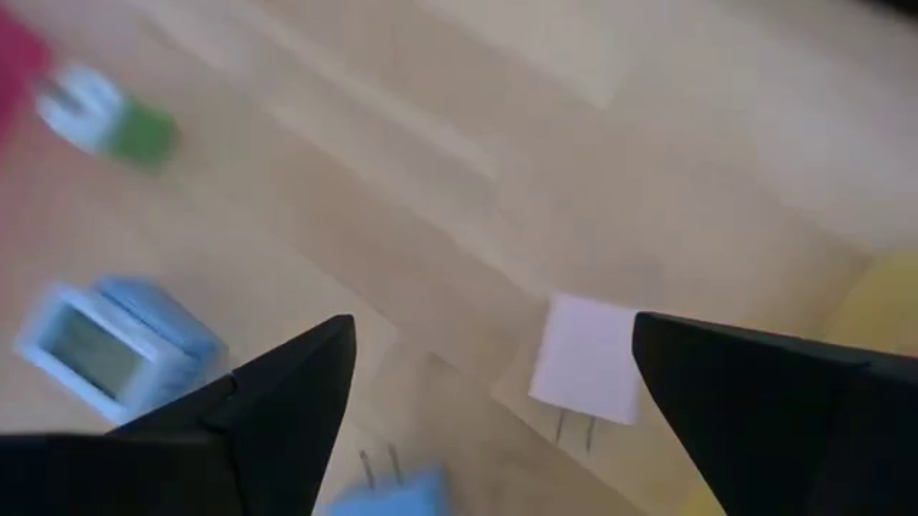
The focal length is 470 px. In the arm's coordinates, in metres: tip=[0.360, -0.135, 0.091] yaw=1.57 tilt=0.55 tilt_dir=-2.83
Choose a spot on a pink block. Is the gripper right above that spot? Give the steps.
Pink block: at (587, 357)
Spot straight below the gripper: (522, 334)
Error right in the picture ≈ 0.026 m
Error up in the picture ≈ -0.009 m
Picture right, in the arm's axes = (cos(yaw), sin(yaw)) = (cos(1.57), sin(1.57)) = (0.001, 1.000)
Picture up, in the arm's axes = (-sin(yaw), cos(yaw)) = (-1.000, 0.001)
Move = error right * picture right + error up * picture up = 0.026 * (0.001, 1.000) + (-0.009) * (-1.000, 0.001) = (0.009, 0.026) m
New position = tip + move = (0.360, -0.135) + (0.009, 0.026) = (0.369, -0.109) m
Distance to move = sqrt(0.009^2 + 0.026^2) = 0.028 m
Lined up (within 0.02 m)? 0.028 >= 0.02, so no
